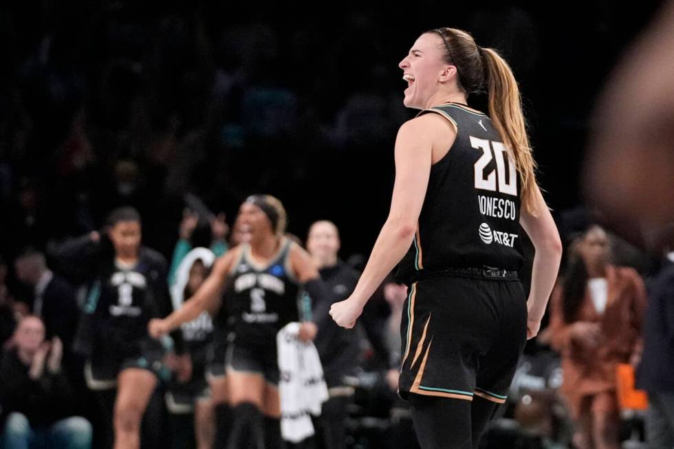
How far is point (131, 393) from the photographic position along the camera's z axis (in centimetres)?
1633

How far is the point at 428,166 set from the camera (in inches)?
228

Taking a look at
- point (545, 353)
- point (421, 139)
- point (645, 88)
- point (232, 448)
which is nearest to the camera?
point (645, 88)

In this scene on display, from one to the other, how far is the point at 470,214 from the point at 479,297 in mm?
250

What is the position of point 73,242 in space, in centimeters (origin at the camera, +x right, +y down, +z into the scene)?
(-240, 16, 1830)

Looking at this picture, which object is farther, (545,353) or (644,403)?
(545,353)

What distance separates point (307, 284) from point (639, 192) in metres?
13.9

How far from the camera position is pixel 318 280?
1491 cm

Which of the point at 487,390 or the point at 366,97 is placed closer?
the point at 487,390

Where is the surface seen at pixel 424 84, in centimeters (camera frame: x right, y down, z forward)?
(28, -44, 632)

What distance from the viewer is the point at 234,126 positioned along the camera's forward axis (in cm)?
2225

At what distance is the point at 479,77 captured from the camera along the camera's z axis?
20.8 feet

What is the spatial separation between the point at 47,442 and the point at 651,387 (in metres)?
5.47

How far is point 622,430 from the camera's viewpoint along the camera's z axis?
54.8 ft

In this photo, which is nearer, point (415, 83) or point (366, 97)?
point (415, 83)

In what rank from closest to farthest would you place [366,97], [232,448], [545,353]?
[232,448], [545,353], [366,97]

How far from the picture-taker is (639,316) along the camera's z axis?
50.5ft

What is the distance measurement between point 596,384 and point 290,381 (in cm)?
245

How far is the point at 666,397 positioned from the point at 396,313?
6.27 metres

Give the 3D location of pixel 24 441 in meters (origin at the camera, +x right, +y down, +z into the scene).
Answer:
(-2.43, 1.68, 15.55)

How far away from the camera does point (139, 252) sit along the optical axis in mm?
17202

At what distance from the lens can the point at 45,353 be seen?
1639 cm

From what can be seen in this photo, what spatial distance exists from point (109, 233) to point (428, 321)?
1172 centimetres
